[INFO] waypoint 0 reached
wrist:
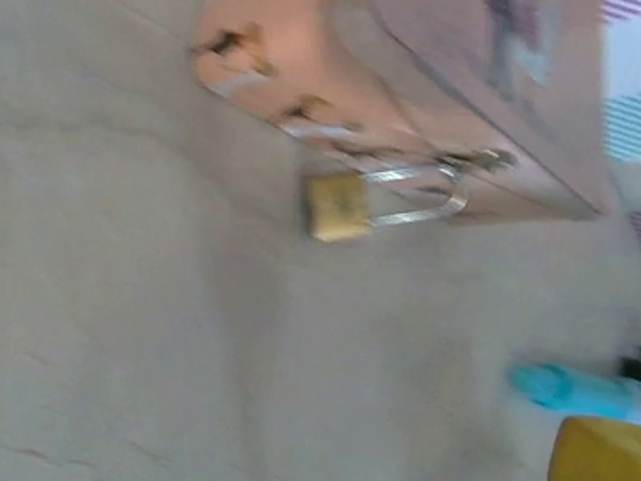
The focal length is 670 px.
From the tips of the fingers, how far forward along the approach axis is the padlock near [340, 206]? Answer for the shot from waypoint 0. 203 millimetres
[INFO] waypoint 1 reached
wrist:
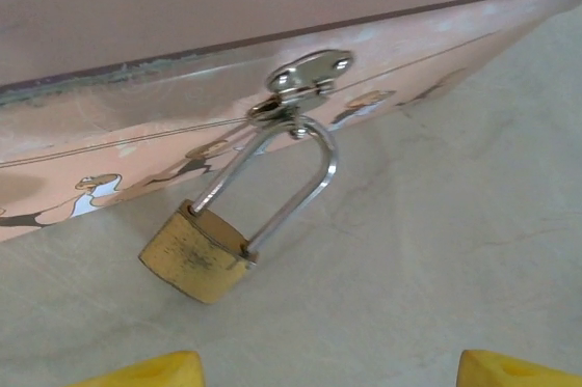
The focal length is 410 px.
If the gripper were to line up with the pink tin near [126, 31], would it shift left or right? left
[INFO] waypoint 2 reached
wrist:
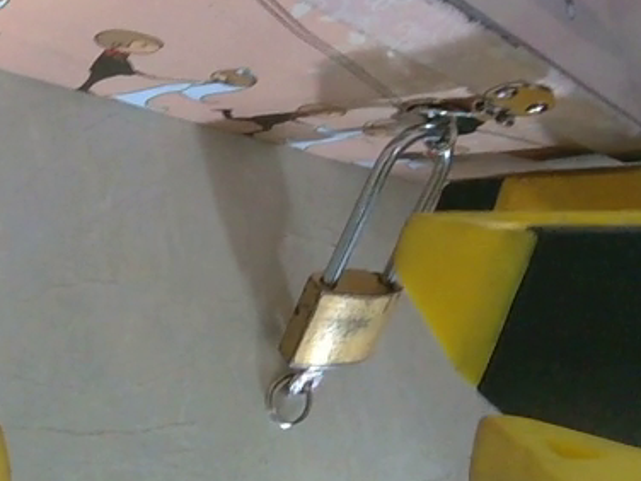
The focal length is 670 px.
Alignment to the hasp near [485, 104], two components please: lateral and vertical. right: 61 millimetres, up: 22 millimetres
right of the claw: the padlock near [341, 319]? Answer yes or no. yes
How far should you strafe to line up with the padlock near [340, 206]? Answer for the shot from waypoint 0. right: 48 millimetres
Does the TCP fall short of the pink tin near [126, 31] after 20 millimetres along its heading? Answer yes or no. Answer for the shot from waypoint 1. no
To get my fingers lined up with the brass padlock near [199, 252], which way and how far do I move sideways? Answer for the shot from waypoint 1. left: 41 millimetres
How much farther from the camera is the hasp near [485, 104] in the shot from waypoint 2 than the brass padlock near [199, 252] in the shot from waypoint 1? 34 millimetres
